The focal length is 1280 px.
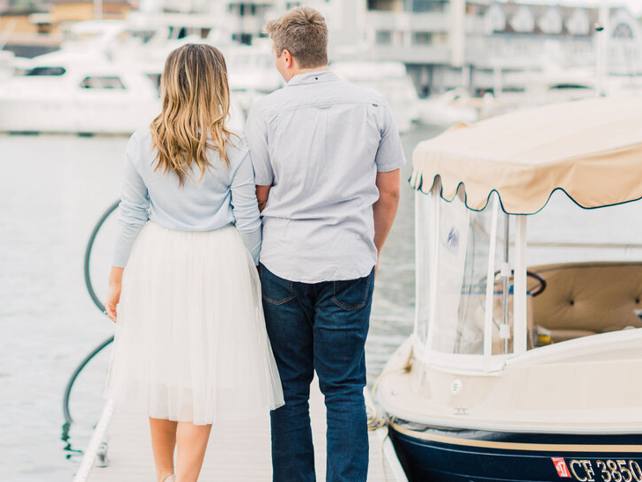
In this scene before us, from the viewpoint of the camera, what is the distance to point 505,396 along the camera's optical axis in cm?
620

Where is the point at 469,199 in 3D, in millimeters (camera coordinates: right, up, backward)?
(710, 199, -6138)

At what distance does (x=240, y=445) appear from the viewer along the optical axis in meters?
7.62

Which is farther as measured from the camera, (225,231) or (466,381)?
(466,381)

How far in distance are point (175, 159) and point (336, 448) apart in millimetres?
1396

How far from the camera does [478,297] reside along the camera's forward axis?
6911mm

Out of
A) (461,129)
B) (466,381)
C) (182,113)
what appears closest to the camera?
(182,113)

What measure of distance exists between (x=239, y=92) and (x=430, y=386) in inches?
2279

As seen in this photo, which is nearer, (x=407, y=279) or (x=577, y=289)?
(x=577, y=289)

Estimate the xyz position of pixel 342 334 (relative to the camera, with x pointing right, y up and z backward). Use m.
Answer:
(0.08, -0.37, -5.14)

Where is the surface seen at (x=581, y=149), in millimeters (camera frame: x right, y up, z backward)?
(1157, 409, -5719)

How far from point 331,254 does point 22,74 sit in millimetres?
63610

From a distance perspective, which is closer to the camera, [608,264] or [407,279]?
[608,264]

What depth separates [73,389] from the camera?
12.2 meters

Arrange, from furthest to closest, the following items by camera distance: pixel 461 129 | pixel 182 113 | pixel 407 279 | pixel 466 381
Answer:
pixel 407 279, pixel 461 129, pixel 466 381, pixel 182 113

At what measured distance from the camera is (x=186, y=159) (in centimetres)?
494

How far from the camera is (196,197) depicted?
5019mm

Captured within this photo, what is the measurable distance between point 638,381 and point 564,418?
36 cm

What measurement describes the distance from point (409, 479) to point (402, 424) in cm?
67

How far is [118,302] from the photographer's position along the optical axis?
17.6 ft

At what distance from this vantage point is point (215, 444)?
7584 mm

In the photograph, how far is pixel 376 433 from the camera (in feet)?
27.7

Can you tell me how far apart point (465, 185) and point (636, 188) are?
38.7 inches
